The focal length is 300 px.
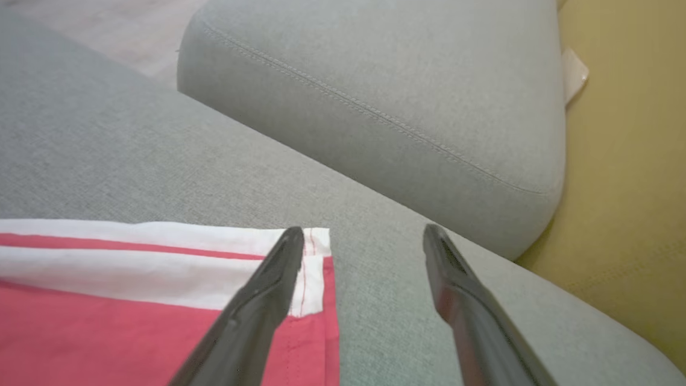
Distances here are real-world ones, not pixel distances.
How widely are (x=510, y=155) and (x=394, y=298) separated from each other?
274 mm

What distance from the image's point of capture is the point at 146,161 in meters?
0.201

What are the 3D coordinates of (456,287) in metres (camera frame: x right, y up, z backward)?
(0.030, -0.025, -0.076)

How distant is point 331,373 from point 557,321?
18.4 cm

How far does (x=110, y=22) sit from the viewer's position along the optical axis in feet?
2.819

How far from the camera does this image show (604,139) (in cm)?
38.7

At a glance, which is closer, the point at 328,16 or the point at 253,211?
the point at 253,211

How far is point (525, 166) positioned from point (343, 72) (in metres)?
0.253

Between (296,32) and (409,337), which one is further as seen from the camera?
(296,32)

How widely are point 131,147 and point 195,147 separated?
38 millimetres

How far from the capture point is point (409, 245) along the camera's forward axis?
218 millimetres

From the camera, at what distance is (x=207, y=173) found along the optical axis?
20.8cm

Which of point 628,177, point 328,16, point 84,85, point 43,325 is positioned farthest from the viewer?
point 328,16

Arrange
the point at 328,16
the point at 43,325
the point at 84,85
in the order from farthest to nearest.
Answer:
the point at 328,16, the point at 84,85, the point at 43,325

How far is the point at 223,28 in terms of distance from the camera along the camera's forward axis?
381 millimetres

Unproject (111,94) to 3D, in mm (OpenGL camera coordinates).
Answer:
(-174, 74, -233)

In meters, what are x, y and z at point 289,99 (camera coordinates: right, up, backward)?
(-0.066, 0.114, -0.378)

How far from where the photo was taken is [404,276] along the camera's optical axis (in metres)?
0.197

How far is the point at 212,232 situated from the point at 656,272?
399mm

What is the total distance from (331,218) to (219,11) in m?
0.339

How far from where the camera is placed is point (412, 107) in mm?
359

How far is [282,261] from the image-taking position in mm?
90

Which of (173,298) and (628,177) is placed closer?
(173,298)
